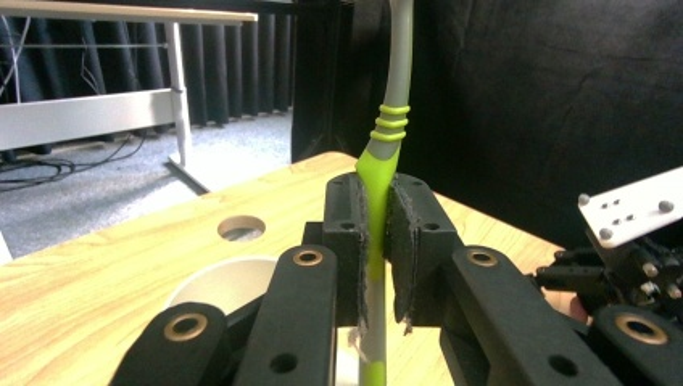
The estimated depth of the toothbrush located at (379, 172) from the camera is 101 millimetres.
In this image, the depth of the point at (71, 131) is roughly 1350 millimetres.
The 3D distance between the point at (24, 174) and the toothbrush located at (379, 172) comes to 2032 millimetres.
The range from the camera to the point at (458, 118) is 1241 millimetres.
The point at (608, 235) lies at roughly 201 millimetres from the camera.
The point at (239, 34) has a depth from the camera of 2177 millimetres.
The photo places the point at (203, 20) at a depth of 1077 millimetres.
